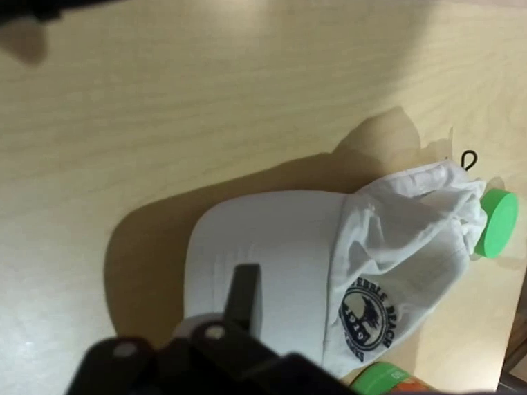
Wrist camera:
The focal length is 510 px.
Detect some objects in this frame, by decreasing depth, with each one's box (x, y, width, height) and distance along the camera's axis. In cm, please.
1. green round lid: [475, 189, 44, 69], 48.6 cm
2. white baseball cap: [184, 160, 302, 216], 26.4 cm

